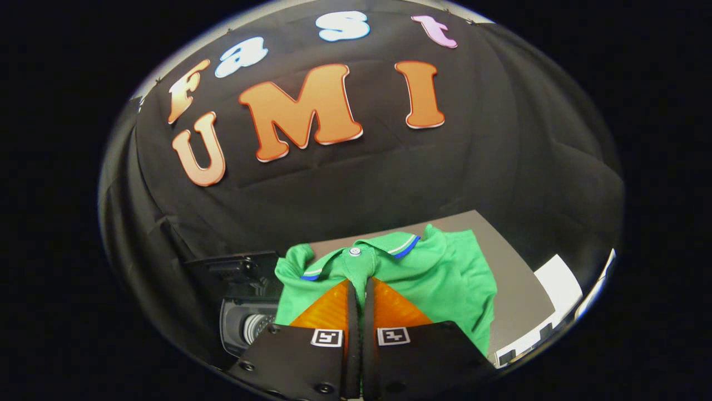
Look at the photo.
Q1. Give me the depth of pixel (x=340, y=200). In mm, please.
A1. 695 mm.

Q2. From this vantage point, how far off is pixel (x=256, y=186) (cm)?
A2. 61.0 cm.

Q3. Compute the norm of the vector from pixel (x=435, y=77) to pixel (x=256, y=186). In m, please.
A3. 0.835 m.

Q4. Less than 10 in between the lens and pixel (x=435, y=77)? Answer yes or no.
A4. No.

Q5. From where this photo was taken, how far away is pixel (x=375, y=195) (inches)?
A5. 27.6 in.

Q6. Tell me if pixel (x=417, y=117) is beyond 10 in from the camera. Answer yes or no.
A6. Yes.

